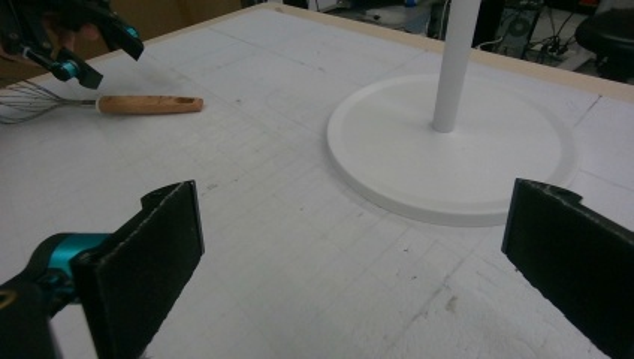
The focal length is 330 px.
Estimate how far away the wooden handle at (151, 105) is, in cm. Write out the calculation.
True size ≈ 12.3 cm
Edge pixels: (96, 105), (202, 105)
Size in pixels = 202 - 96 = 106 px
Distance from the camera = focal length × true size / size in pixels = 330 × 12.3 / 106 = 38.3 cm
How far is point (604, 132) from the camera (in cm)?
27.6
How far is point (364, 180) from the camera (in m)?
0.24
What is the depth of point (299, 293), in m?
0.19
